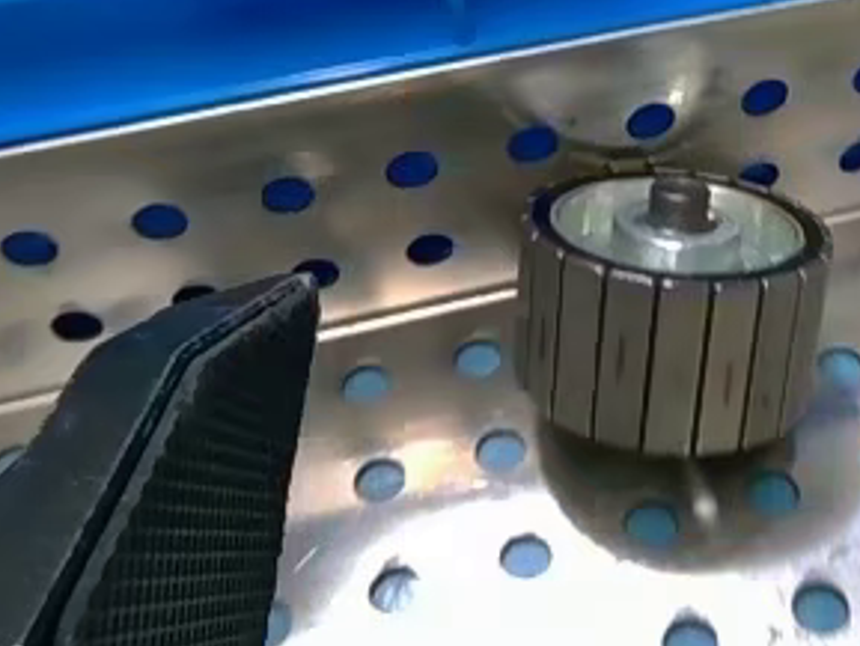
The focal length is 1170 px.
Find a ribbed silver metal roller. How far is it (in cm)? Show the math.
Pixel: (671, 290)
Endpoints: (519, 293), (817, 332)
Size in the image = √((817 - 519)² + (332 - 293)²) = 301 px
Actual size ≈ 3.3 cm
Distance = focal length · actual size / size in the image = 1170 · 3.3 / 301 = 12.8 cm
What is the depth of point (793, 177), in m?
0.155
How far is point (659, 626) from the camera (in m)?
0.125
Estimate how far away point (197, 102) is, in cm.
12.4
